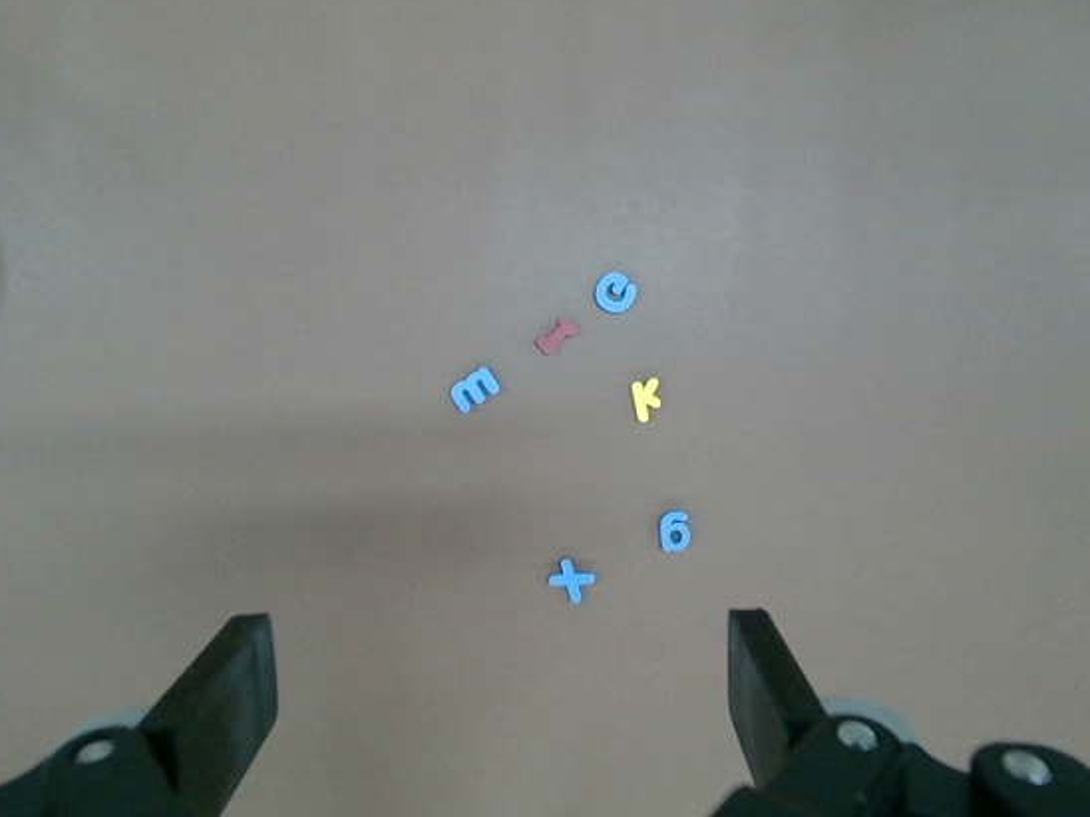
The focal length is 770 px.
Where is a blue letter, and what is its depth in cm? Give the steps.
Location: (480, 384)
Endpoints: (454, 403), (494, 377)
Size in pixels = sqrt((494 - 454)^2 + (403 - 377)^2) = 48 px
Physical size: about 3.9 cm
Depth = focal length * physical size / size in pixels = 770 * 3.9 / 48 = 62.6 cm
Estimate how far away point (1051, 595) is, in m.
0.646
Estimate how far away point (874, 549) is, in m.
0.642
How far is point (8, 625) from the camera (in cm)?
62.8
